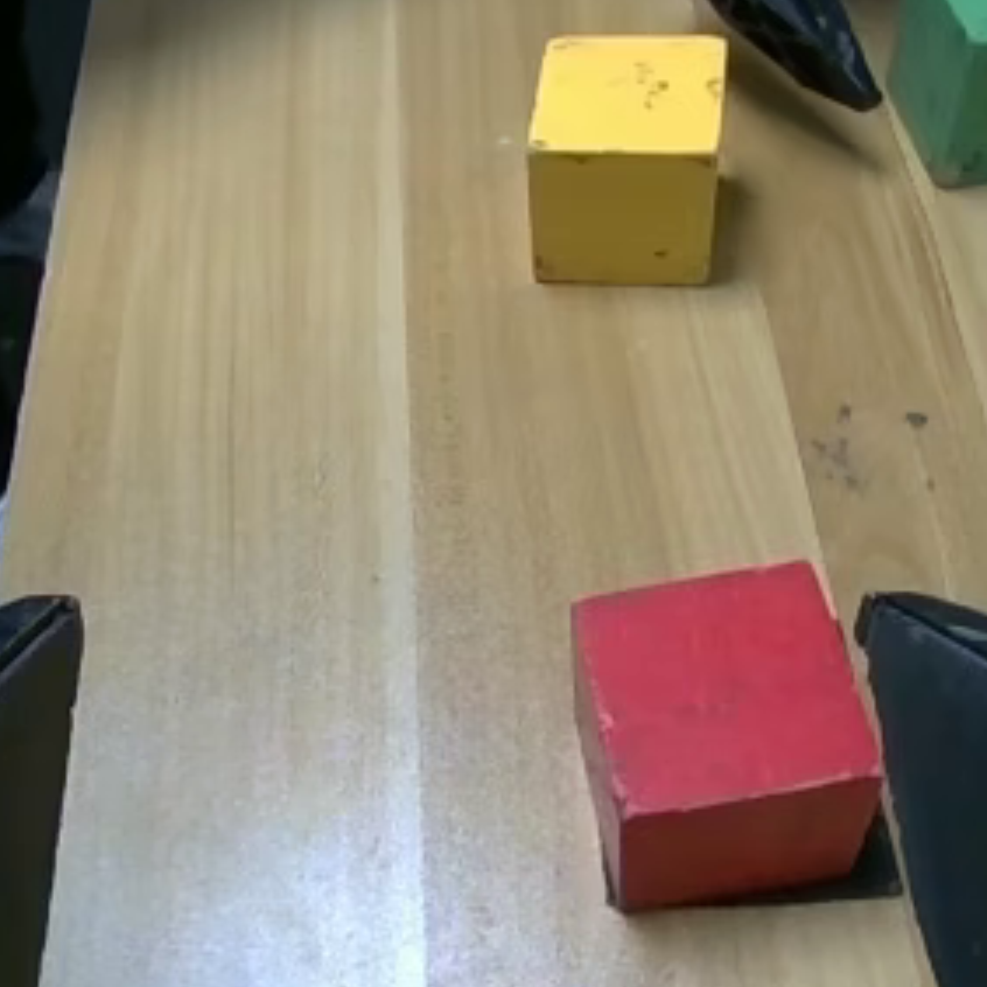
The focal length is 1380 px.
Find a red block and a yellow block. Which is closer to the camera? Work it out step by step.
Red block: at (722, 722), depth ~ 20.9 cm
Yellow block: at (621, 145), depth ~ 28.5 cm
Compare the depths: 20.9 < 28.5
Closer to the camera: red block
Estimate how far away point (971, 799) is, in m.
0.10
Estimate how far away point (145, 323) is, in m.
0.33
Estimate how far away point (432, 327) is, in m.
0.32
